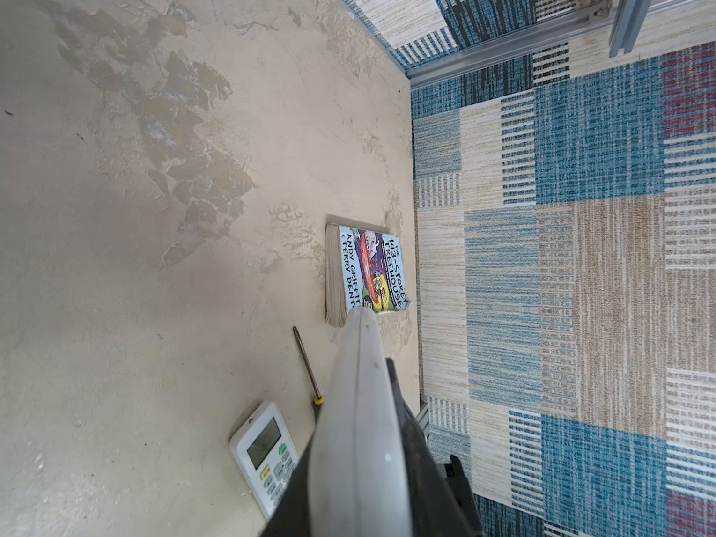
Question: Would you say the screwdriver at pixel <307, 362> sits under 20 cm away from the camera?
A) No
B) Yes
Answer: A

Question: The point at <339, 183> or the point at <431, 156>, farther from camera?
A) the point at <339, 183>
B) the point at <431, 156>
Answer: B

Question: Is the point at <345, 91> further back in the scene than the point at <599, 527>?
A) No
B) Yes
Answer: A

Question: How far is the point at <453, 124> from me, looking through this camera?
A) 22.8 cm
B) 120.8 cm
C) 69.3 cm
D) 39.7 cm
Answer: C

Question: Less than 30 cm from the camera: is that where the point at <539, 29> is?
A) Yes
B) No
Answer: B

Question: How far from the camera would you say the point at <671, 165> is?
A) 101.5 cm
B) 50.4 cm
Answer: B

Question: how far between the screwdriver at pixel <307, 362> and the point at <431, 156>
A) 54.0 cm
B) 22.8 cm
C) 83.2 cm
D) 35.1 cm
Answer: A

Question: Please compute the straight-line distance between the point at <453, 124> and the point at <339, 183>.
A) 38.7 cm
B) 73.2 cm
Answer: A

